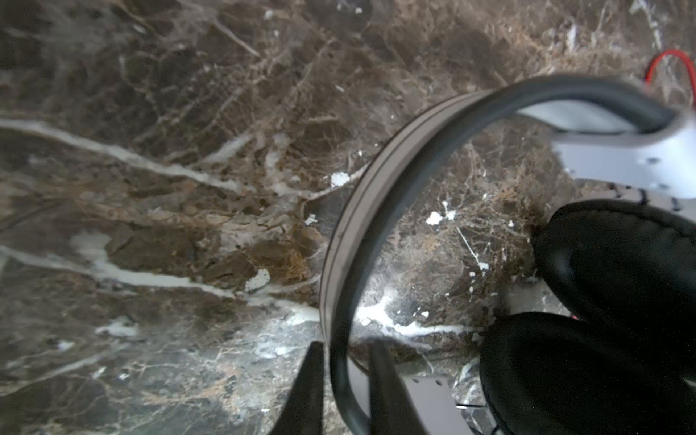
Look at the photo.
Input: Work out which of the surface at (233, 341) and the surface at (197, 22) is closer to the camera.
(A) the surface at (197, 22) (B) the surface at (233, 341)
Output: A
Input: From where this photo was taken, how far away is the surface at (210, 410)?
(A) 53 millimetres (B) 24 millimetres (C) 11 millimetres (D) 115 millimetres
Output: D
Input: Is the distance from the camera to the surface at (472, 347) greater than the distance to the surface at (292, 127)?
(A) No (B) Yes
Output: B
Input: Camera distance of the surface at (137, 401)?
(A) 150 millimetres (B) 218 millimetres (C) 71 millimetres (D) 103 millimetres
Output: D
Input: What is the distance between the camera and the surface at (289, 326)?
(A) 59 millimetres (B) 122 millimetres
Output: B
